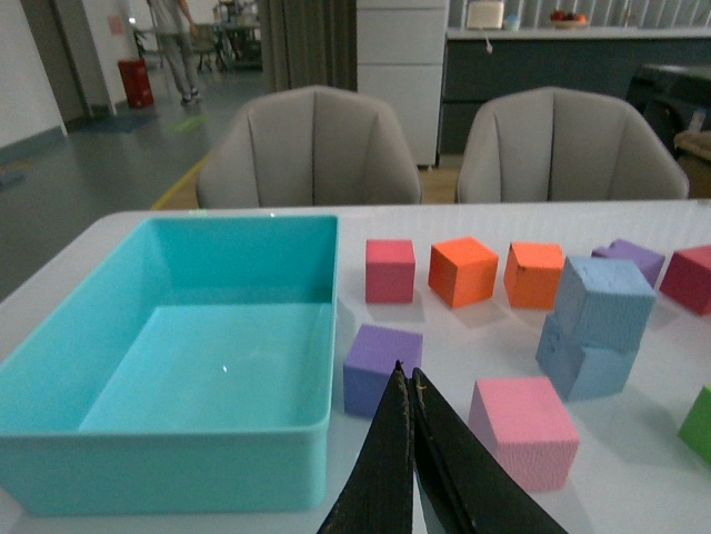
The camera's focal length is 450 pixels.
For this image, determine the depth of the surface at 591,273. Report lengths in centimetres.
It's 38.2 cm away.
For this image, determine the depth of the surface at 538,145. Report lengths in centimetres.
It's 99.4 cm away.
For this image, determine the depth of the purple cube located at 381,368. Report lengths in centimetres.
It's 36.1 cm away.
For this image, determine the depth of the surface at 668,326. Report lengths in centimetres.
It's 50.8 cm away.
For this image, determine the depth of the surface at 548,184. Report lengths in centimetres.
It's 102.6 cm away.
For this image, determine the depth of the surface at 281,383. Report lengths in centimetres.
It's 43.6 cm away.
